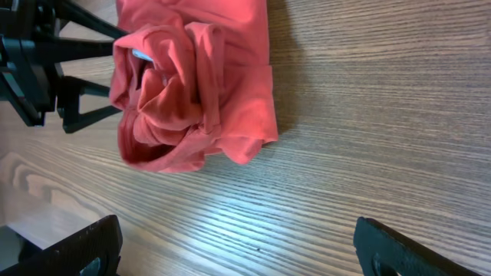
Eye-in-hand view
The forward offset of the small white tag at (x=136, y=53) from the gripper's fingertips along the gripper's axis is 14.0 centimeters.
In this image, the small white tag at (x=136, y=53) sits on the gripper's left.
